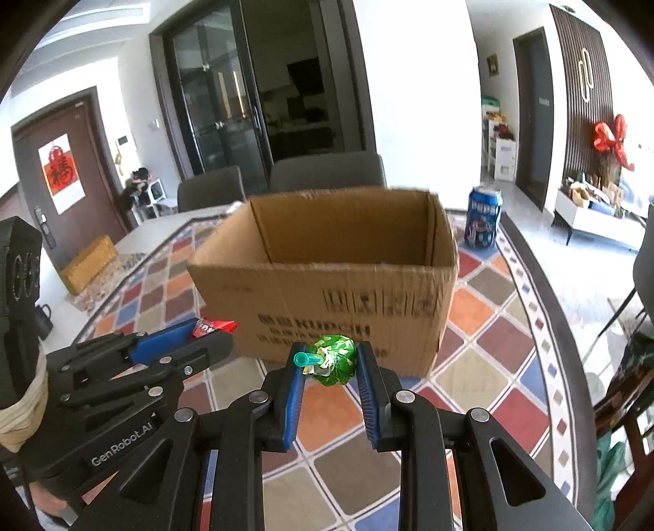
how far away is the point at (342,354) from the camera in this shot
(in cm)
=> 10.8
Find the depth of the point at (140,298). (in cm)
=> 44.9
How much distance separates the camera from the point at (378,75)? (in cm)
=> 95.3
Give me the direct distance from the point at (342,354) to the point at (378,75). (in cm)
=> 139.5
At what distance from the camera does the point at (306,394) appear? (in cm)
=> 25.2
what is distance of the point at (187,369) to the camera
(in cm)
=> 10.4
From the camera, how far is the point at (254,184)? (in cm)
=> 172.4
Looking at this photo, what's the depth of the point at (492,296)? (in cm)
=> 31.1
